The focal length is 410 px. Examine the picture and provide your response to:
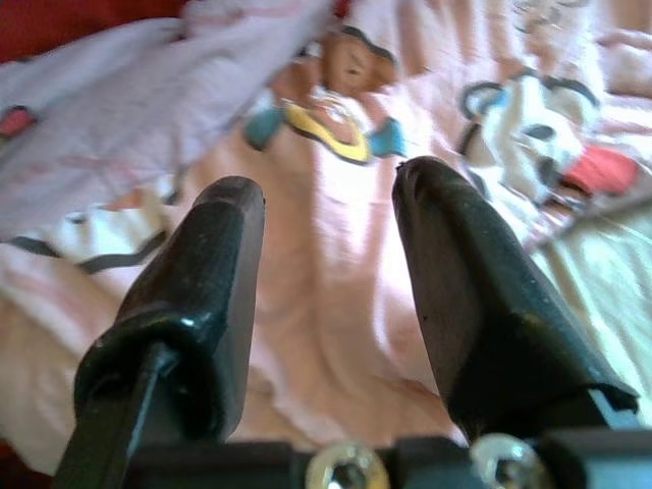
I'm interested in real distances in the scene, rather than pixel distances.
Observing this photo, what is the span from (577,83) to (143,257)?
38.6 centimetres

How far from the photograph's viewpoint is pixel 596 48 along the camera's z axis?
0.391m

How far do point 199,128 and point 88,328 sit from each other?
18.8 cm

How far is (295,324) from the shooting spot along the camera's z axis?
0.856 ft

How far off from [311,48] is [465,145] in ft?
0.677

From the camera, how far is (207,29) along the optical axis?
377 mm

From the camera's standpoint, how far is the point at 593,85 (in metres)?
0.359

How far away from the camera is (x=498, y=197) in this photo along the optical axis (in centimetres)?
31.0

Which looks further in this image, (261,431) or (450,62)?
(450,62)

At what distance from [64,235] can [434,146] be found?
28.3 cm

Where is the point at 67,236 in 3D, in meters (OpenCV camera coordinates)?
(-0.177, -0.004, 0.283)

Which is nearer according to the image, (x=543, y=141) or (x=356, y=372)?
(x=356, y=372)

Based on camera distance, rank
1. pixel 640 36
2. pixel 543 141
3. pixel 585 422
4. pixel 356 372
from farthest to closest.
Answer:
pixel 640 36 > pixel 543 141 > pixel 356 372 > pixel 585 422

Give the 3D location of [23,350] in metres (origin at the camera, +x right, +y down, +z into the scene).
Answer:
(-0.206, 0.075, 0.282)

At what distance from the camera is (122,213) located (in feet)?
0.962

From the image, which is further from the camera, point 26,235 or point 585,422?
point 26,235

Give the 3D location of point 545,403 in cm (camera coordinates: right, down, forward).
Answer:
(3.7, 2.7, 6.7)

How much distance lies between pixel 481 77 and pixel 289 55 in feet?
0.628

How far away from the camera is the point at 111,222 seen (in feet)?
0.944

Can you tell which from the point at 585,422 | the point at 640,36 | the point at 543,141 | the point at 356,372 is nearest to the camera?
the point at 585,422

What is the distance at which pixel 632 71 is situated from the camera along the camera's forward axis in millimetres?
390

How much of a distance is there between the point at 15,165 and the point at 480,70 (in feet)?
1.369

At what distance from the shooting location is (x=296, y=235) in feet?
0.855
